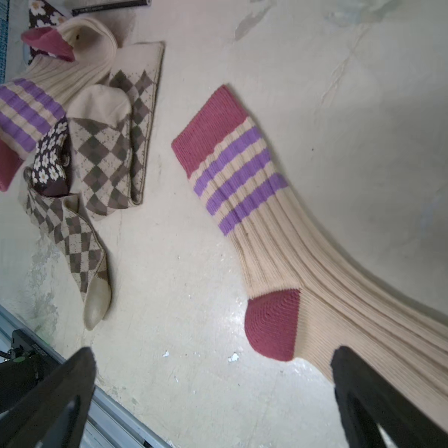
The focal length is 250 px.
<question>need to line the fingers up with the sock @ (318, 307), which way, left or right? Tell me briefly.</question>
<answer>For the sock @ (318, 307), it's right.</answer>
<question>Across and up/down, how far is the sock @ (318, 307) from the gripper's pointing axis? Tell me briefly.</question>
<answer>It's 73 millimeters right and 41 millimeters down.</answer>
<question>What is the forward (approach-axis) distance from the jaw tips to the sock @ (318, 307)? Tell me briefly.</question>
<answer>That'd be 72 millimeters.</answer>
